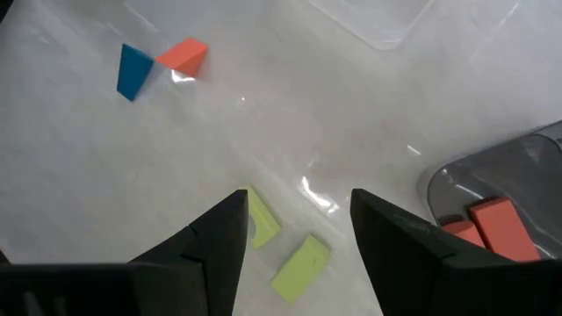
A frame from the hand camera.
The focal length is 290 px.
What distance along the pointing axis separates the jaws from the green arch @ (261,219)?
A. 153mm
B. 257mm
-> A
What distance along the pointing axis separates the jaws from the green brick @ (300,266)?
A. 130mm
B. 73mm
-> A
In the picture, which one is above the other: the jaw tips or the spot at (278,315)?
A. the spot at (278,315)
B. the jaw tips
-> B
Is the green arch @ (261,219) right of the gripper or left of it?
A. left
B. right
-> A
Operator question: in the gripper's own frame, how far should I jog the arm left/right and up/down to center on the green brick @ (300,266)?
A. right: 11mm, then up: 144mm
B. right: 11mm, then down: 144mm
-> B
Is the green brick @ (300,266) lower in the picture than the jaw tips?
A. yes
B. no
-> A
